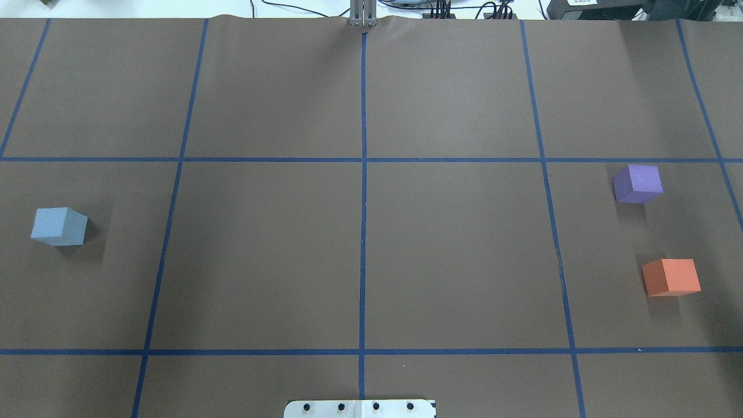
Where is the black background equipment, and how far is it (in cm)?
(655, 10), 114.7 cm
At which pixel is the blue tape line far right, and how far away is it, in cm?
(726, 179), 89.6 cm
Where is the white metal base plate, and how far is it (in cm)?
(363, 409), 70.5 cm
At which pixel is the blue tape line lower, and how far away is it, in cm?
(2, 351), 74.3 cm
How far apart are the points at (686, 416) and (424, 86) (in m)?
0.844
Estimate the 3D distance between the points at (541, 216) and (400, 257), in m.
0.315
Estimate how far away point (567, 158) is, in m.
0.906
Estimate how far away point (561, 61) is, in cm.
100.1
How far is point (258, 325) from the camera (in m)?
0.771
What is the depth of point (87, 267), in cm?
80.7
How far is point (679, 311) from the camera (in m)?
0.795
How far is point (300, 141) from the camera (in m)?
0.922
